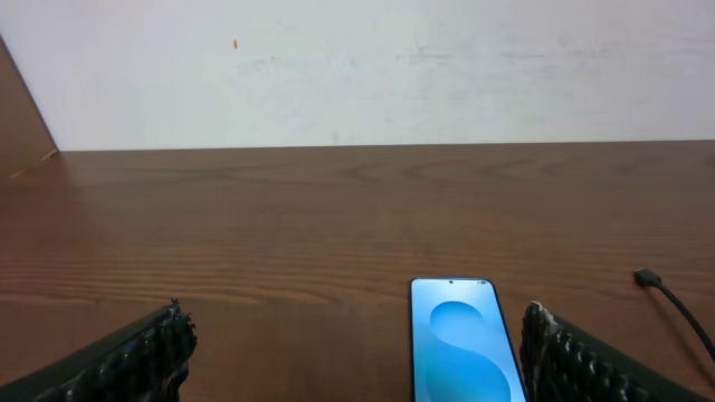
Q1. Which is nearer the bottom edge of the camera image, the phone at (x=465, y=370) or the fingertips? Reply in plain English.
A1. The phone at (x=465, y=370) is nearer the bottom of the camera image than the fingertips.

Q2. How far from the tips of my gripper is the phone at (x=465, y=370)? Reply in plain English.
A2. Measured at the fingertips, my distance to the phone at (x=465, y=370) is 19.5 cm.

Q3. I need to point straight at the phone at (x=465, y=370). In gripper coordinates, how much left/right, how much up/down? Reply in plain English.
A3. The in-plane displacement from the gripper axis to the phone at (x=465, y=370) amounts to 7.4 cm right and 14.6 cm down.

